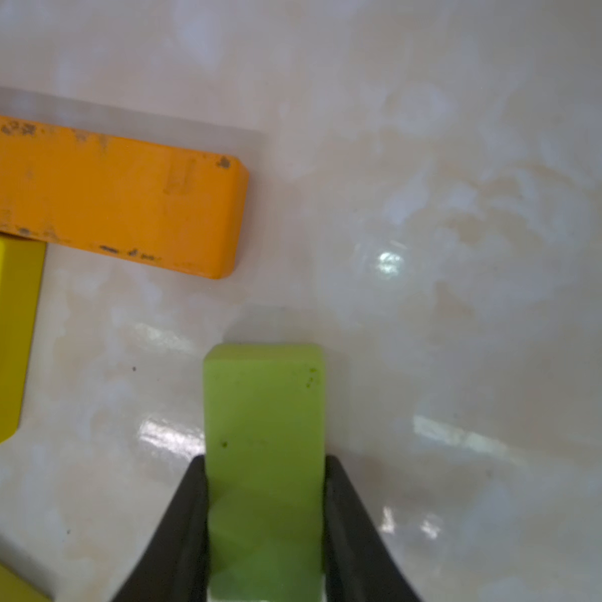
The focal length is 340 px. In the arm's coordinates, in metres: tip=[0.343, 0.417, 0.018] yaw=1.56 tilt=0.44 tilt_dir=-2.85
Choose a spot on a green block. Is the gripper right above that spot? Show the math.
Green block: pixel (265, 406)
Spot straight below the gripper: (277, 484)
Gap right in the image ≈ -0.001 m
Gap up in the image ≈ 0.026 m
Image right, in the arm's axes = (cos(yaw), sin(yaw)) = (cos(1.56), sin(1.56)) = (0.011, 1.000)
Image up, in the arm's axes = (-sin(yaw), cos(yaw)) = (-1.000, 0.011)
Move = gap right × image right + gap up × image up = -0.001 × (0.011, 1.000) + 0.026 × (-1.000, 0.011) = (-0.026, -0.001) m
Goal = tip + move = (0.343, 0.417) + (-0.026, -0.001) = (0.317, 0.416) m
Length of the move = √((-0.026)² + (-0.001)²) = 0.026 m
Lined up (within 0.02 m)? 0.026 ≥ 0.02, so no
